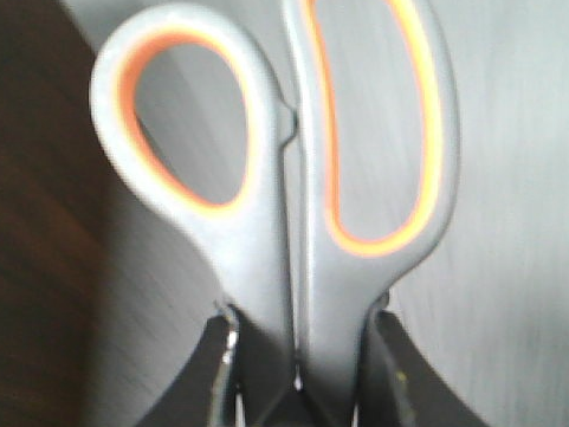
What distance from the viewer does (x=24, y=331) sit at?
25.5cm

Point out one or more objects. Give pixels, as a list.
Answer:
- scissors (288,178)

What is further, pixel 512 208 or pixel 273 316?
pixel 512 208

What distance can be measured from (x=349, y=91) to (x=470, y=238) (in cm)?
13.0

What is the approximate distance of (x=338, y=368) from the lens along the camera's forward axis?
4.31 inches

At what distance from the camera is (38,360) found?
26.7 cm

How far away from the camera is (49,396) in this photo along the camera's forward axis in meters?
0.277

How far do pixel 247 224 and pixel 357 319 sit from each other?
0.089 feet

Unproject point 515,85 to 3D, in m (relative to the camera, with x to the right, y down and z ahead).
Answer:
(0.150, -0.083, 0.379)

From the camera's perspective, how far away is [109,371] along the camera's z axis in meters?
0.332

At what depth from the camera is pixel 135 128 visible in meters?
0.110

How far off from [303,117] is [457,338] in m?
0.241

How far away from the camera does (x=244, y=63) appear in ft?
0.350

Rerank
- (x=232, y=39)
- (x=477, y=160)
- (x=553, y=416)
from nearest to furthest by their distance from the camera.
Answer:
(x=232, y=39), (x=553, y=416), (x=477, y=160)

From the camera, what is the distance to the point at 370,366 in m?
0.095

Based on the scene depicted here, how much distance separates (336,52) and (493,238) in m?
0.171

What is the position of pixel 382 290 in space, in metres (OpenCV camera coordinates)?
(0.018, 0.014, 0.108)

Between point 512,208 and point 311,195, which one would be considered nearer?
point 311,195
